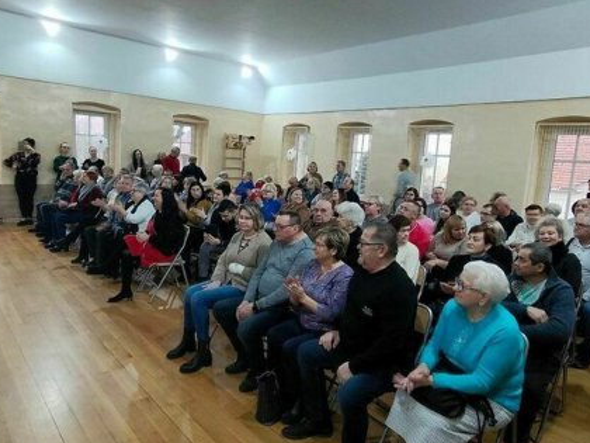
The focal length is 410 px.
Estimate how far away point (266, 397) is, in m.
2.525
